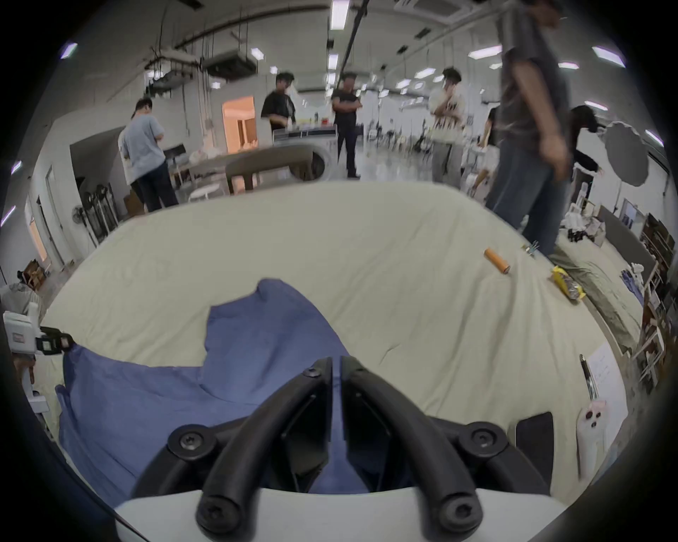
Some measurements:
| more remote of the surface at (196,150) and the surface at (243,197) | the surface at (196,150) |
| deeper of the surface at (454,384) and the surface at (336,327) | the surface at (336,327) |
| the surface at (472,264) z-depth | 362mm |
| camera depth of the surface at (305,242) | 432mm |
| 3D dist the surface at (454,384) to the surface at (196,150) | 7359mm |
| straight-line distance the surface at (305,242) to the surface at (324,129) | 1639mm |
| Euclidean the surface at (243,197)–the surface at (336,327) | 747mm |
